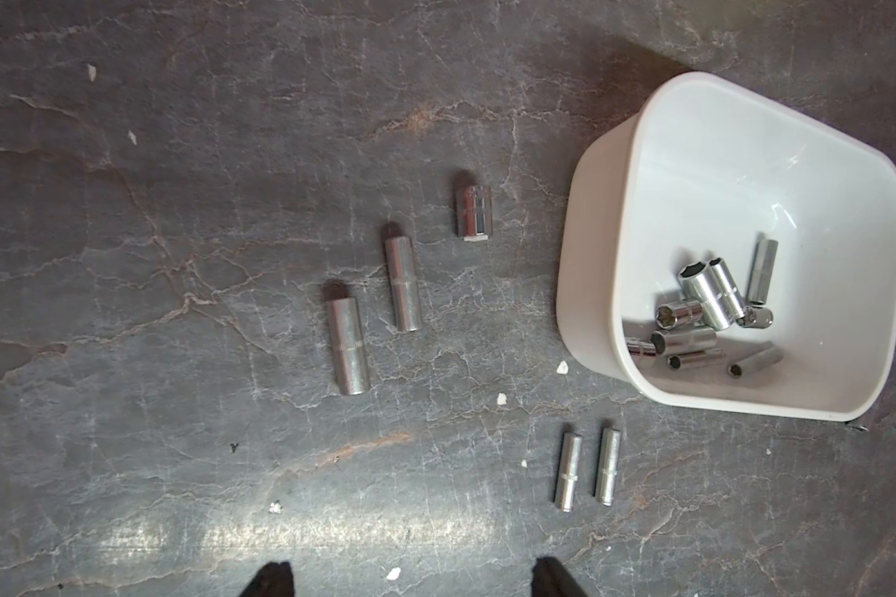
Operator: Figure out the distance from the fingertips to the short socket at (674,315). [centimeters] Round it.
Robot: 27 cm
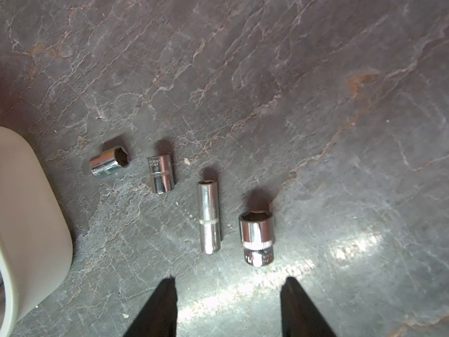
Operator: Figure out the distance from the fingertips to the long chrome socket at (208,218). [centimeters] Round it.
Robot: 9 cm
